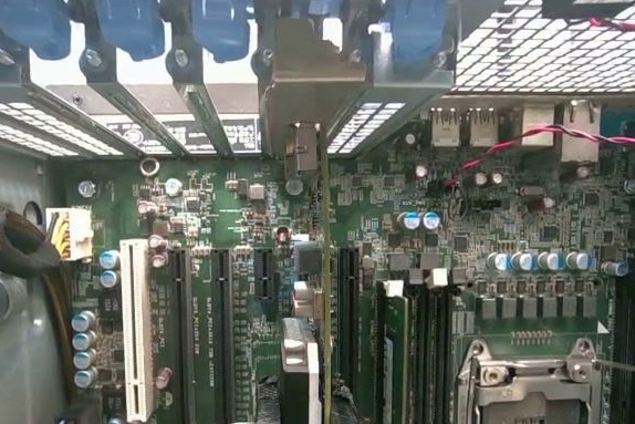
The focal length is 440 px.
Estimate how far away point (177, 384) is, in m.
0.215
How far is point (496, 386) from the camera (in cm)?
21.8
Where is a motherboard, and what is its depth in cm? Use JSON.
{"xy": [474, 286], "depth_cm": 21.8}
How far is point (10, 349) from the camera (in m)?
0.176
